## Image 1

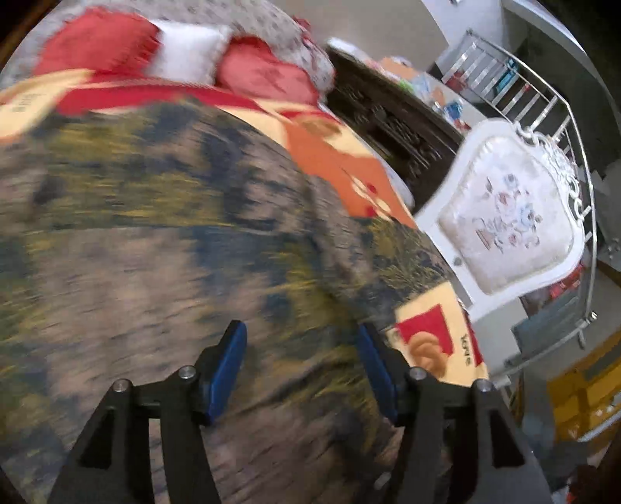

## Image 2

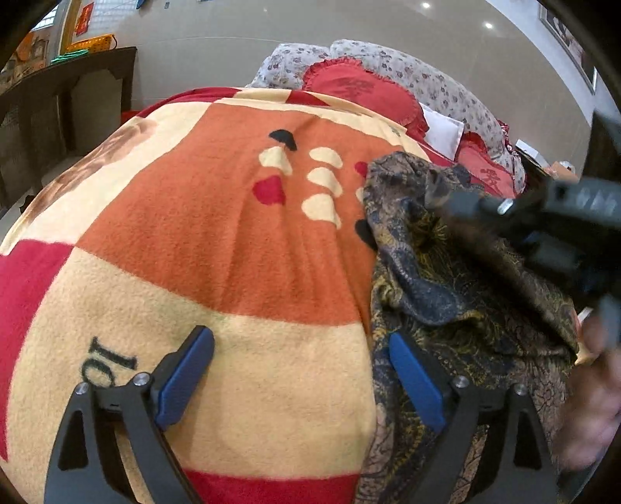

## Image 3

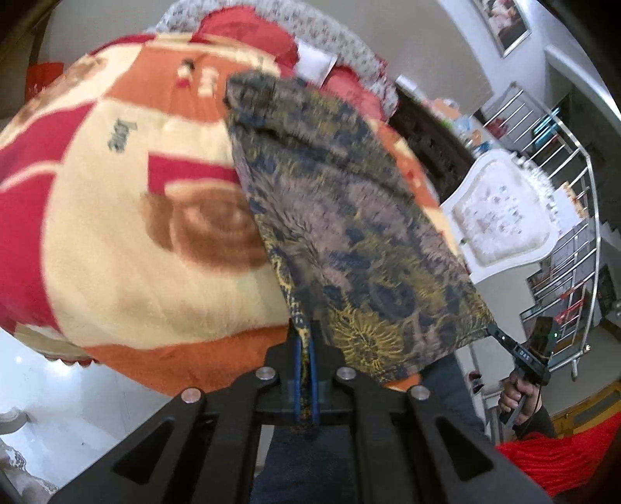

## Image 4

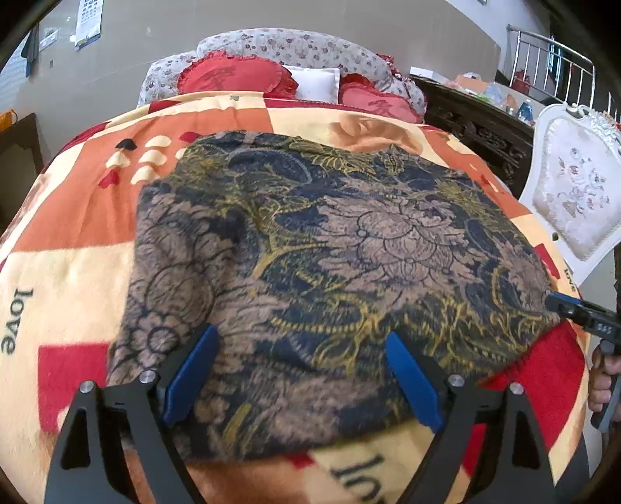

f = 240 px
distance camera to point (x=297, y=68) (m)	0.682
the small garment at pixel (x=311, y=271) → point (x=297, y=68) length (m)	0.934
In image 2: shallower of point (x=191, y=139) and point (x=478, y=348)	point (x=478, y=348)
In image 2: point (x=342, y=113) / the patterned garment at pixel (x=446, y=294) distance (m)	0.297
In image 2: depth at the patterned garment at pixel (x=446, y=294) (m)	0.128
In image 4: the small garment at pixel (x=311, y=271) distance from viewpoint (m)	0.137
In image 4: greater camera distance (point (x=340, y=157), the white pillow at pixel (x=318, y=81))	white pillow at pixel (x=318, y=81)
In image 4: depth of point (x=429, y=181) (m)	0.263
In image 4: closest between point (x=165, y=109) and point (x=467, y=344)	point (x=467, y=344)
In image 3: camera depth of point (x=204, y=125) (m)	0.243
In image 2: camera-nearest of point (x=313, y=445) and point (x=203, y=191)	point (x=313, y=445)
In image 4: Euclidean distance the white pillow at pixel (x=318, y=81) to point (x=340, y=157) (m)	0.701
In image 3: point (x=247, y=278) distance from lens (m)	0.183
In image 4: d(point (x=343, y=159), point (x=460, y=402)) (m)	0.259
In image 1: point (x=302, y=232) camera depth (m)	0.207
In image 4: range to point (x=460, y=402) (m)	0.051
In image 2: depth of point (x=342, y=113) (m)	0.297
